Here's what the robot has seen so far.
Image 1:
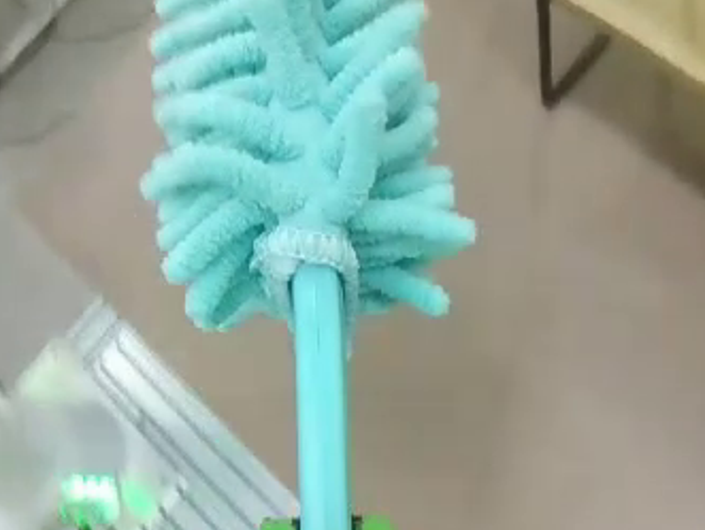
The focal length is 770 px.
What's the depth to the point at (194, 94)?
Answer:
~15 cm
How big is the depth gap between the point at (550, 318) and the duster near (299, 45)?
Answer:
~45 cm
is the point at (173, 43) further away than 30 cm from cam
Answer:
no
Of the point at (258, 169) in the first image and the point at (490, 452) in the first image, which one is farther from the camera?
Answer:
the point at (490, 452) in the first image
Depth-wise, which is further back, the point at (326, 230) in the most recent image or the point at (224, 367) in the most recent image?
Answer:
the point at (224, 367) in the most recent image
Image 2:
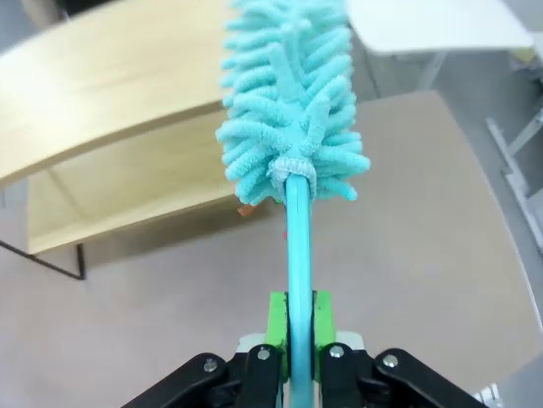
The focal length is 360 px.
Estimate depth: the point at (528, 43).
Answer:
~79 cm
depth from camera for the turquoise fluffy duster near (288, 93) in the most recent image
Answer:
~15 cm
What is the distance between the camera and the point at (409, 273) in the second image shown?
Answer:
~56 cm
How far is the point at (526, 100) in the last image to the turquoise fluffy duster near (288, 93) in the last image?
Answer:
~230 cm
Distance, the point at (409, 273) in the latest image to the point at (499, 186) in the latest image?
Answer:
~135 cm
